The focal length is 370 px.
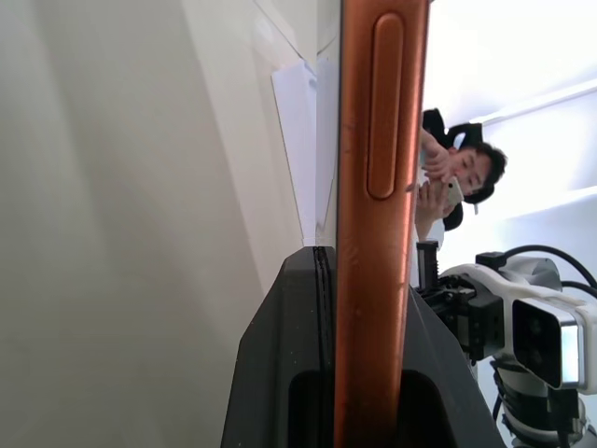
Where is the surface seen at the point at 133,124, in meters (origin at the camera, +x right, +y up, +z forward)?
(-0.052, 0.031, 0.115)

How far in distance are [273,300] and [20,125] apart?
6.8 centimetres

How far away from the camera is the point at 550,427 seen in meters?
0.315

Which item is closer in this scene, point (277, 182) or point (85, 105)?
point (85, 105)

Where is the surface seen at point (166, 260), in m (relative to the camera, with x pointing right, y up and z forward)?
(-0.040, -0.011, 0.112)

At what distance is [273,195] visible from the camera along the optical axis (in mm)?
197

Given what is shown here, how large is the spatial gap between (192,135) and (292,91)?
13.6cm

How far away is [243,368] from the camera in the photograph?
62 mm

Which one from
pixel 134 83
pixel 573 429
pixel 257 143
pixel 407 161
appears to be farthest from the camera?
pixel 573 429

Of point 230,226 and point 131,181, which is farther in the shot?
point 230,226

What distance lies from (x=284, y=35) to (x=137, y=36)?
173 mm

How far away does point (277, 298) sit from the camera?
72 mm

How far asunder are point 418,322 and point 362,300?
20 mm

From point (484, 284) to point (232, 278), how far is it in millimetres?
189

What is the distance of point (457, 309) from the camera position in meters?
0.240

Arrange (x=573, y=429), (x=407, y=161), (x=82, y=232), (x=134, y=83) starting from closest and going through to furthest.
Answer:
(x=407, y=161), (x=82, y=232), (x=134, y=83), (x=573, y=429)

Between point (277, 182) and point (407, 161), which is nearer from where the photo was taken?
point (407, 161)

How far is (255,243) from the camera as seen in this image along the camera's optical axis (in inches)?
6.51

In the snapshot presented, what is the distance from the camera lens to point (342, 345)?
0.186ft

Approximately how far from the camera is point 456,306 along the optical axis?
241 millimetres

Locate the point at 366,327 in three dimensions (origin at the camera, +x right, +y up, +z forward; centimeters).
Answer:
(1.0, -1.6, 5.6)

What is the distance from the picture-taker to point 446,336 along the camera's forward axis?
6.9cm
